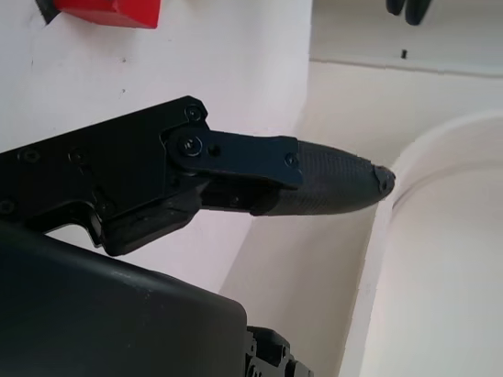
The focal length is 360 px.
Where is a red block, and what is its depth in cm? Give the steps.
Location: (128, 11)
Opposite edges: (66, 11), (159, 11)
Apparent size = 159 - 66 = 93 px
True size ≈ 5.9 cm
Distance from the camera = focal length · true size / apparent size = 360 · 5.9 / 93 = 22.8 cm
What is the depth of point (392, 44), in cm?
145.0
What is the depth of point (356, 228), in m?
0.846
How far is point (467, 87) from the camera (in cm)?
101.9
